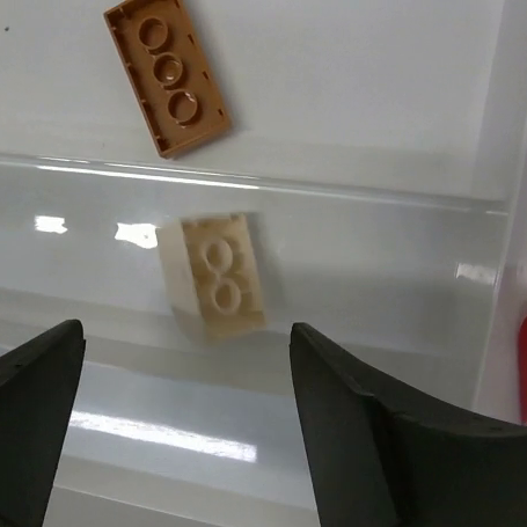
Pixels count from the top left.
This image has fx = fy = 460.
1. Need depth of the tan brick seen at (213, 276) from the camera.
roughly 0.178 m
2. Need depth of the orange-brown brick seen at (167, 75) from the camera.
roughly 0.186 m
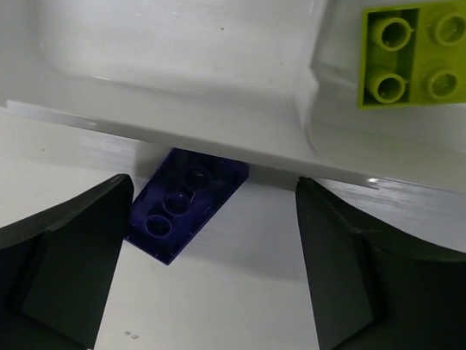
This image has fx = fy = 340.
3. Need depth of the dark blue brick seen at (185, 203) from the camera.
roughly 0.142 m
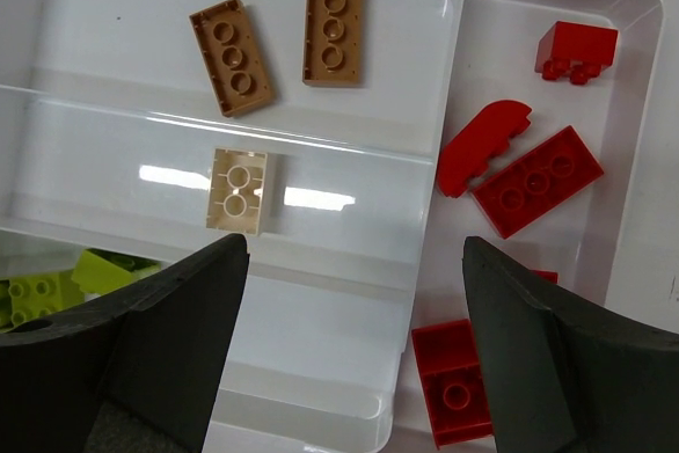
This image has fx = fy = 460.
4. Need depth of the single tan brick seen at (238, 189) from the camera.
roughly 0.257 m
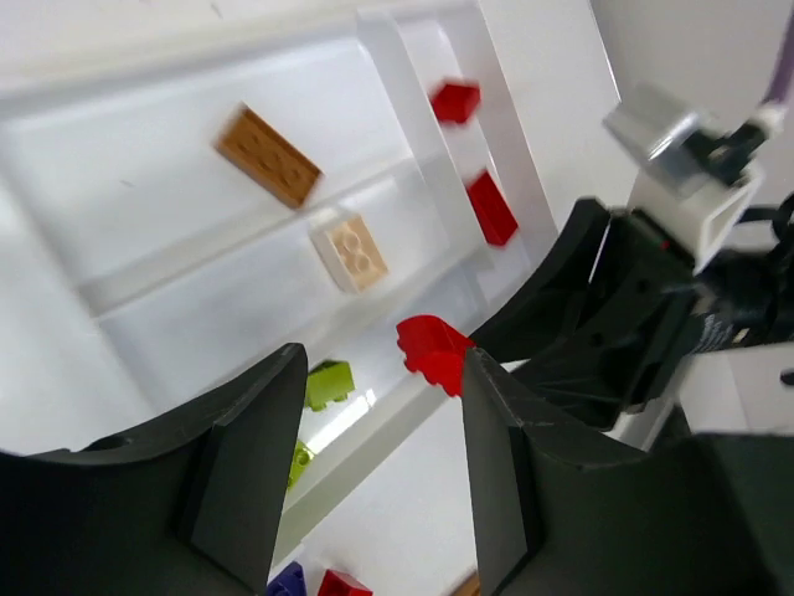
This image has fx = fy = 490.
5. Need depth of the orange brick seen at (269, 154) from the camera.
roughly 0.305 m
